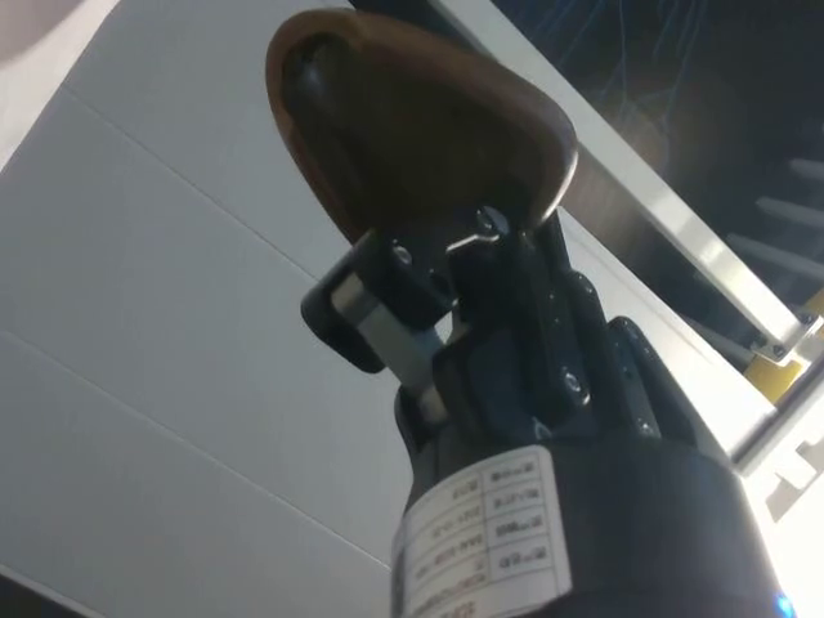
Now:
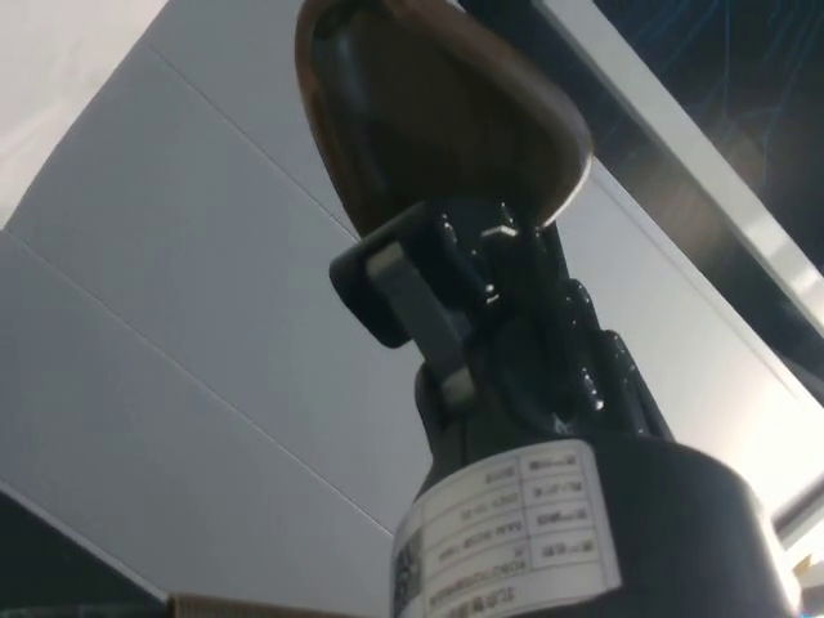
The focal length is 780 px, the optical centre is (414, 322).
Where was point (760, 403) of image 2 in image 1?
[680, 375]
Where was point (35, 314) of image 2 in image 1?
out of view
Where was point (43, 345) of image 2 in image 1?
out of view
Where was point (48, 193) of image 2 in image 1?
out of view
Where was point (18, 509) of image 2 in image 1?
out of view
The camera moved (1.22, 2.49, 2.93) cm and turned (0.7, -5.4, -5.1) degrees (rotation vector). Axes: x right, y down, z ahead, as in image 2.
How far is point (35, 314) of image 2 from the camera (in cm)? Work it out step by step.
Match in image 1: out of view, so can't triangulate
Depth by eye ~ 127.4 cm
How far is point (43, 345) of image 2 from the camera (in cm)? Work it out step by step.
Match in image 1: out of view, so can't triangulate
Depth by eye ~ 129.0 cm
